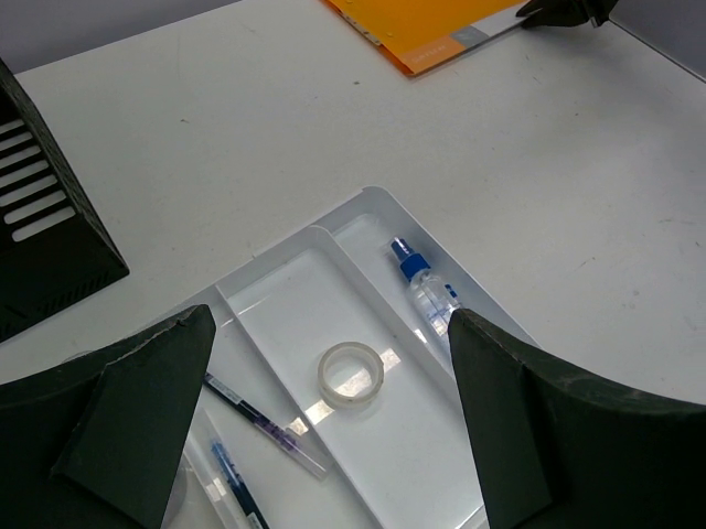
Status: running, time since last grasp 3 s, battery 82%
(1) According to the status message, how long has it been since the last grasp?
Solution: 3 s
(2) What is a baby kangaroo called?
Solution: A joey
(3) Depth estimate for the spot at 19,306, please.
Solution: Around 338 millimetres.
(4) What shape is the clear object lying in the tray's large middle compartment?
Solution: A round ring
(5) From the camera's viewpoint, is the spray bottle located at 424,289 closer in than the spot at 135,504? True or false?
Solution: False.
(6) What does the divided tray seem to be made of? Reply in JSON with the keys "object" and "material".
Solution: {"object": "divided tray", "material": "plastic"}
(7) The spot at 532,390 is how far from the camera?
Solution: Around 84 millimetres.
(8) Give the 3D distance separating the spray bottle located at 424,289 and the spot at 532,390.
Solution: Around 301 millimetres.
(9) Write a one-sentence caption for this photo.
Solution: A white divided tray holding pens, a clear ring and a small blue-topped bottle sits on a white table.
